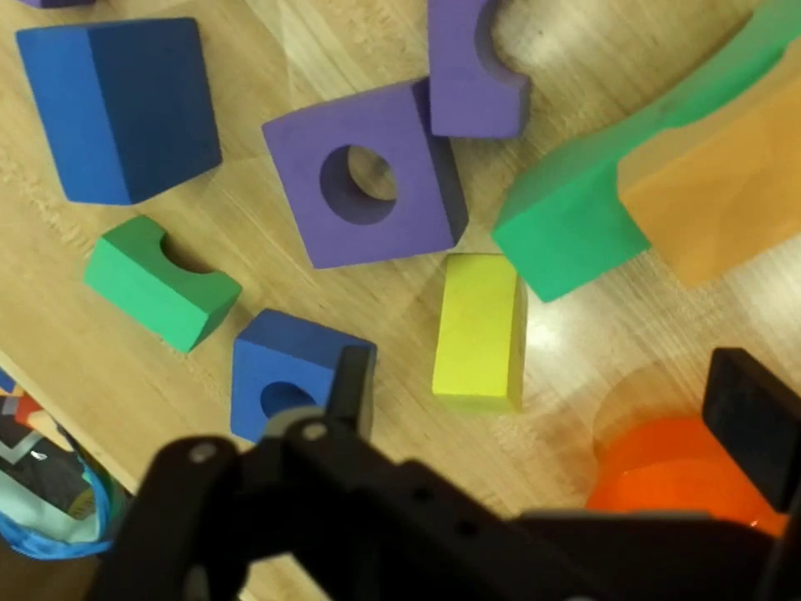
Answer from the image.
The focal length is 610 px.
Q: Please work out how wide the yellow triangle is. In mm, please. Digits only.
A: 46
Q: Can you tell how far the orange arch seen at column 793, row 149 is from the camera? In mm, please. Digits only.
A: 157
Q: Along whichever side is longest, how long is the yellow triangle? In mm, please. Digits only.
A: 83
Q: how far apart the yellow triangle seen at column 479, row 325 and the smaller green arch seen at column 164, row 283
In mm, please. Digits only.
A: 180
